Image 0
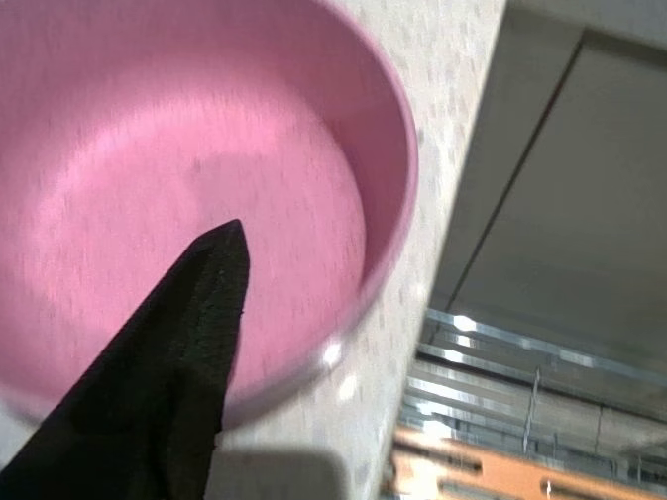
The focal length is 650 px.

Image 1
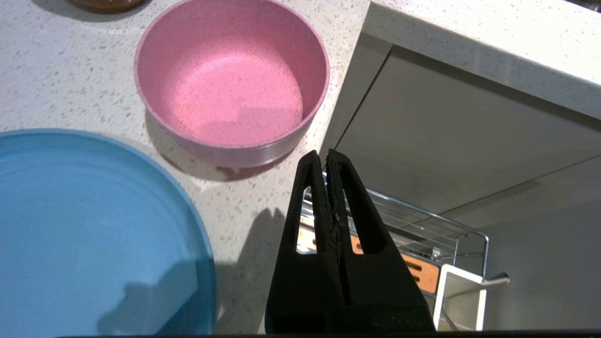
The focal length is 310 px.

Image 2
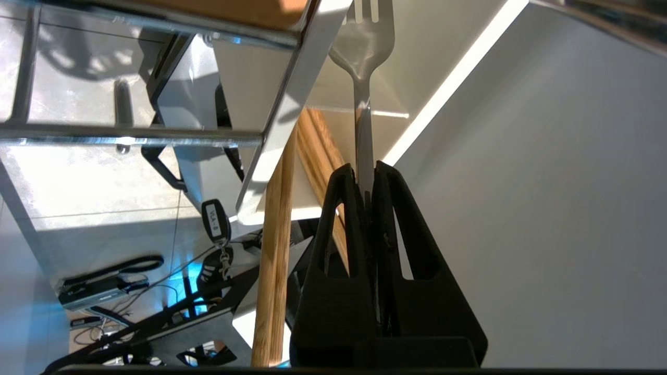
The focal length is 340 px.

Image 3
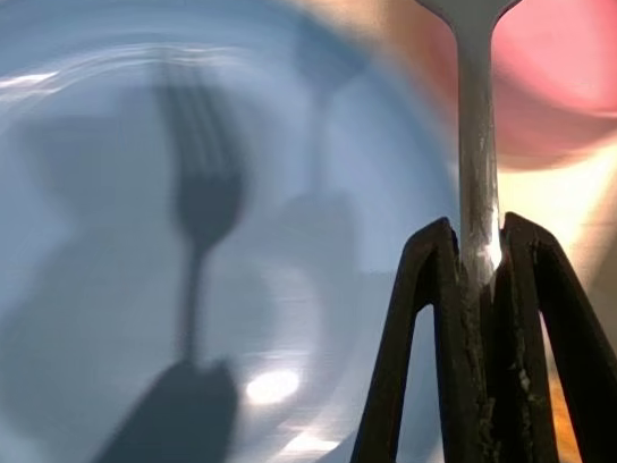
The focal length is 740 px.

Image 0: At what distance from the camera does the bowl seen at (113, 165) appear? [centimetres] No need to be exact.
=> 21 cm
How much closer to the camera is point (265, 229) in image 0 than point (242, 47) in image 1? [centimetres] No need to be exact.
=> 5 cm
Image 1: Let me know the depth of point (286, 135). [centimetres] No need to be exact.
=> 18 cm
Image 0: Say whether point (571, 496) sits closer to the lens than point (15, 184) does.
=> no
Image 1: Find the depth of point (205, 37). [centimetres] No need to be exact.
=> 23 cm
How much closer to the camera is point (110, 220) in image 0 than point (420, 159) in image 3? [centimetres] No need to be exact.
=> 5 cm
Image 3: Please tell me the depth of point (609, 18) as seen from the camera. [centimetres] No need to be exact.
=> 31 cm
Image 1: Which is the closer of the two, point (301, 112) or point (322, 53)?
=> point (322, 53)
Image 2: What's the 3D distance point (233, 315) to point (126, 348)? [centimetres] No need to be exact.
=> 12 cm
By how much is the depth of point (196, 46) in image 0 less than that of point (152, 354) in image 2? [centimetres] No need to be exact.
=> 18 cm
